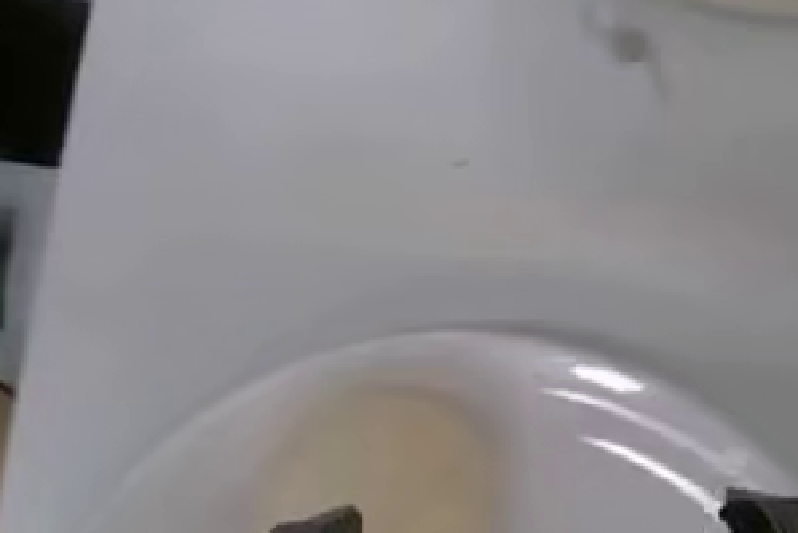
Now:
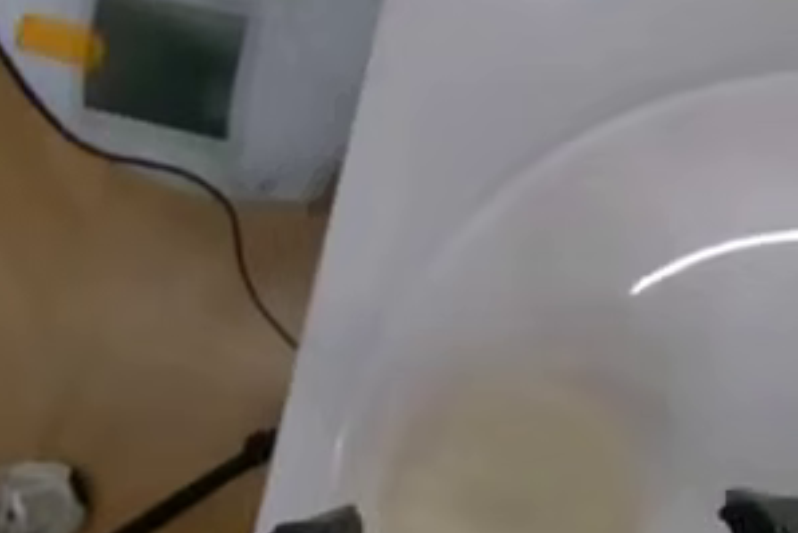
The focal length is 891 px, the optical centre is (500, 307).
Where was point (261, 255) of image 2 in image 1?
hidden
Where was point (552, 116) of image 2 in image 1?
[193, 378]
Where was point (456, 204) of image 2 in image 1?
[112, 467]
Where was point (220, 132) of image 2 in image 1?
out of view
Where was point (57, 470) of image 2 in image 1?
out of view
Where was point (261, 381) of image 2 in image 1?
out of view
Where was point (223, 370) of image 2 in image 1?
out of view
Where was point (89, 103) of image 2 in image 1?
out of view
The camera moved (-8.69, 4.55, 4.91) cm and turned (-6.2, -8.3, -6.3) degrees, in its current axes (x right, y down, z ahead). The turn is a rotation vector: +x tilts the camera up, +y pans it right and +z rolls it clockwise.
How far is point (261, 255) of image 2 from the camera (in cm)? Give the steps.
Match in image 1: hidden, so can't triangulate
Estimated depth ~ 117.3 cm
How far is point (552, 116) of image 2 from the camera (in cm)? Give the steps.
Match in image 1: (193, 378)
Lens distortion: small
With the camera's turn undone = (193, 378) rotated by (6.2, 8.3, 6.3) degrees = (331, 255)
Shift in x = 331 - 552 = -221 px
Pixels from centre = 331 - 500 = -169 px
Depth = (focal length * move right - pixels from centre * move ahead) / shift = (891 * (-8.69) - (-169) * 4.91) / (-221) = (-7742.79 - (-829.79)) / (-221) = -6913 / (-221) = 31.3 cm
